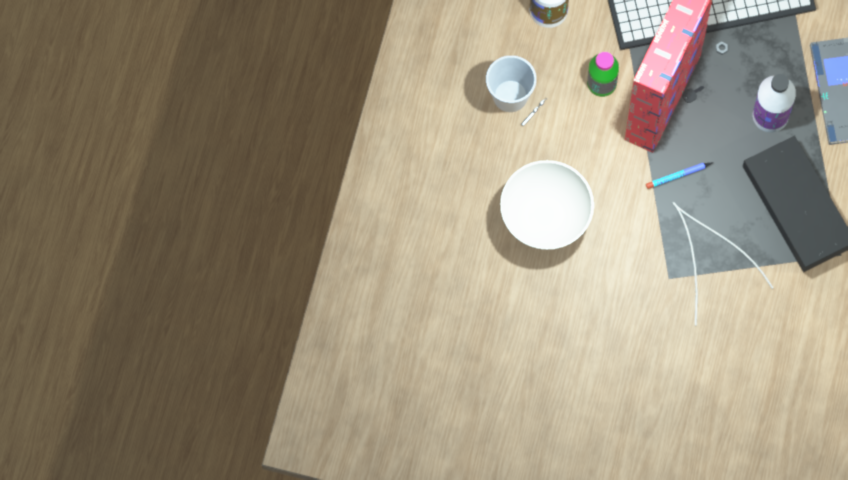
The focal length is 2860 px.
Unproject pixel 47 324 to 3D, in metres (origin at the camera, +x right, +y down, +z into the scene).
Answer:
(-0.737, 0.165, 5.603)

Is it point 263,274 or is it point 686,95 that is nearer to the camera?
point 686,95

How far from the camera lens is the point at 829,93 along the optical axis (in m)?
5.04

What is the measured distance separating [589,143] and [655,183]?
138mm

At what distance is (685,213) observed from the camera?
196.31 inches

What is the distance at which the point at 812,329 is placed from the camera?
4923mm

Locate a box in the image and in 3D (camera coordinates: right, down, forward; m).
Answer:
(666, 71), at (0.403, -0.280, 4.750)

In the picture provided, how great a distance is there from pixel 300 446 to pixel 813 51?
1.15 m

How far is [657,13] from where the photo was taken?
5.08 meters

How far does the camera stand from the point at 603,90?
502.6 cm

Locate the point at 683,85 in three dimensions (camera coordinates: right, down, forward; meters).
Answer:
(0.455, -0.271, 5.012)

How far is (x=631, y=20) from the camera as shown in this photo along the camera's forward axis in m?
5.08

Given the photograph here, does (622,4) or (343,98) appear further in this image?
(343,98)

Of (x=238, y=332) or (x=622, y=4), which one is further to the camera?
(x=238, y=332)

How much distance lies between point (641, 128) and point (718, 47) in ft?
0.81

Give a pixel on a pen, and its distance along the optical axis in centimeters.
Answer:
[677,175], 500.0 centimeters

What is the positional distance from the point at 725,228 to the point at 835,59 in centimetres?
36.9

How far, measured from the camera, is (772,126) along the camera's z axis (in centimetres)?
500.3

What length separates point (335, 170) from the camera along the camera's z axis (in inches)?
224.00
